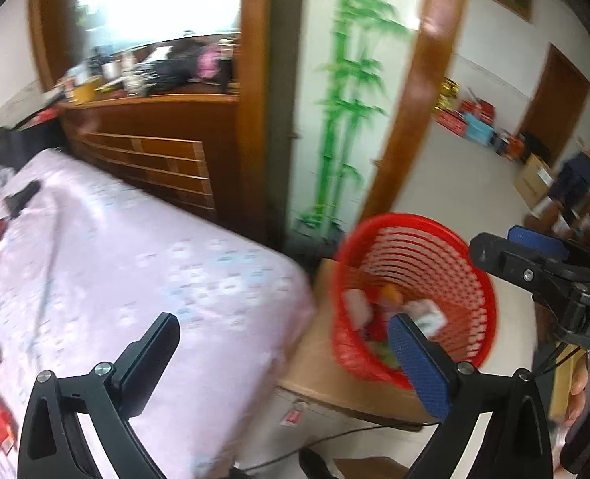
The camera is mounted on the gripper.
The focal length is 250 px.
1. Which is at less depth: the surface at <119, 111> or the red basket seen at <414, 294>?
the red basket seen at <414, 294>
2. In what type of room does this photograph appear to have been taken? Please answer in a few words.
A bedroom.
3. What depth does the camera see the pink flowered bed cover seen at <126, 273> at?
roughly 24.2cm
4. which is deeper the surface at <105, 212> or the surface at <197, 292>
the surface at <105, 212>
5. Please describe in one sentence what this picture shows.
The picture shows black gripper fingers in front of a bed with a pale floral cover, a red basket holding assorted items, and wooden furniture with a cluttered top.
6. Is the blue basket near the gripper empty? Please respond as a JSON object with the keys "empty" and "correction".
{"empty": false, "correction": "The basket near the gripper is red, not blue, and it contains several items."}
